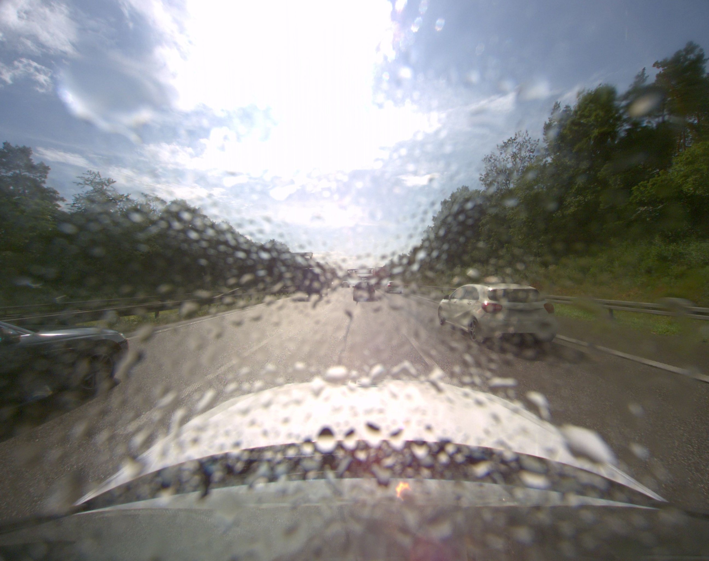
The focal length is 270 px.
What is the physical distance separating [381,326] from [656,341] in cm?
675

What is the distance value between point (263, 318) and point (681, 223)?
21.0m

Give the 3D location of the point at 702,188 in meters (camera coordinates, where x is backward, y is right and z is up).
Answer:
(-11.69, 15.12, 3.93)

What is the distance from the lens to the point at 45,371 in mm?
3080

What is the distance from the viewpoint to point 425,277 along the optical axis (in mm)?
52035

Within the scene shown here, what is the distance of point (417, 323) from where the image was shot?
9.35 meters

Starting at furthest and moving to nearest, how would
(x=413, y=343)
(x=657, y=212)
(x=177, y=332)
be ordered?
(x=657, y=212) → (x=177, y=332) → (x=413, y=343)

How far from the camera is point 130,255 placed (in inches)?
1352

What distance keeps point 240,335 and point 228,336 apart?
303mm

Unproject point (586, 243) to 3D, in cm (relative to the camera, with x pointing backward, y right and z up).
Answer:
(-1908, 1635, 249)

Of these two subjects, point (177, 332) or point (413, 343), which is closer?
point (413, 343)

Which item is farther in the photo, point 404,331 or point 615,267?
point 615,267

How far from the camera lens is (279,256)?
1882 inches

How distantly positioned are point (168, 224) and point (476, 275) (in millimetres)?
55076

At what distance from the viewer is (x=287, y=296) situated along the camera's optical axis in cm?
2562

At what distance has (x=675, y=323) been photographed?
317 inches

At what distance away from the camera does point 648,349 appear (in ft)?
18.2

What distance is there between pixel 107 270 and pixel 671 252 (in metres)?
53.6

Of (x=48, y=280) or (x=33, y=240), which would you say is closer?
(x=48, y=280)

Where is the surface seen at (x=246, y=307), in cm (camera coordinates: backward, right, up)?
(-1627, -693, -171)

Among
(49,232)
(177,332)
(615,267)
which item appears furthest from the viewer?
(49,232)

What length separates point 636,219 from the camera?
15523 mm

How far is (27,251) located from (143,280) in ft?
39.2
